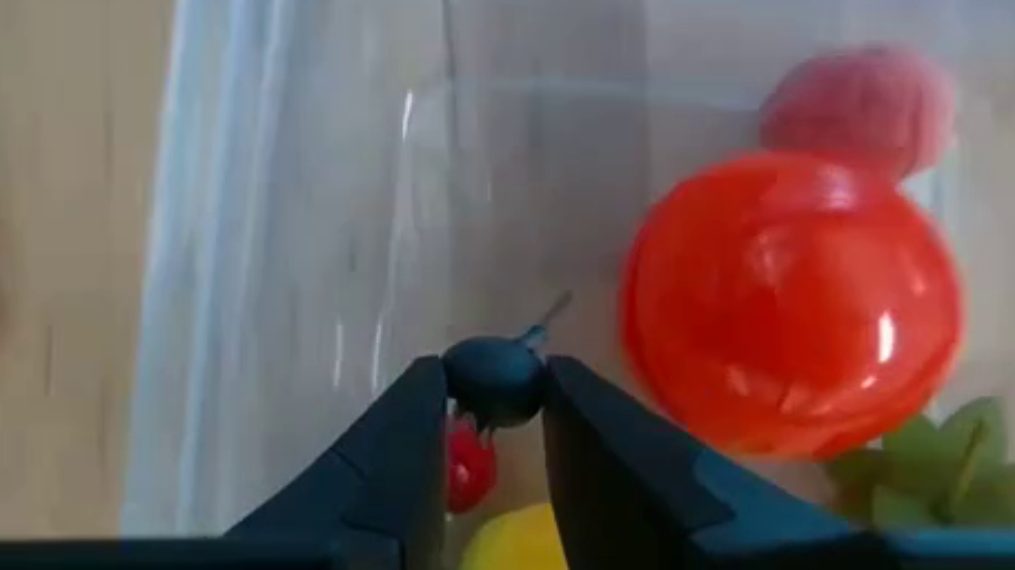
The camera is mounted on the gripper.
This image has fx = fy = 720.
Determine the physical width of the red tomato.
5.3 cm.
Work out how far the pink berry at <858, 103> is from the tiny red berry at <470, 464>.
9.8 cm.
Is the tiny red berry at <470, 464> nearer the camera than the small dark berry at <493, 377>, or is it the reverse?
The small dark berry.
